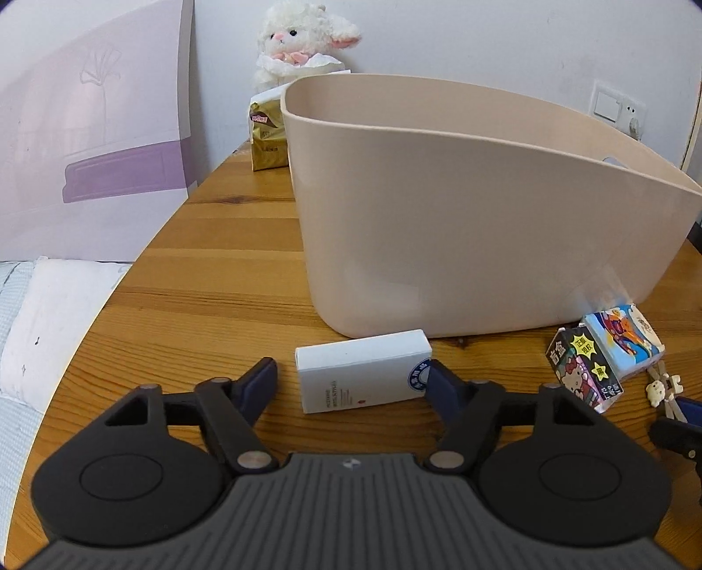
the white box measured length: 6 centimetres
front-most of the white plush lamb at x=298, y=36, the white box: the white box
